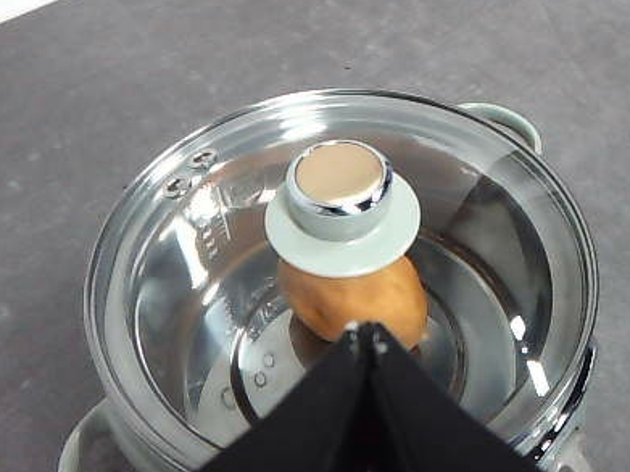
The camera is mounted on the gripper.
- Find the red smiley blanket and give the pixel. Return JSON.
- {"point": null}
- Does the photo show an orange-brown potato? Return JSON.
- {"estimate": true}
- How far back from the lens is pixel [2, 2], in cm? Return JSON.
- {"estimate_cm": 74.2}
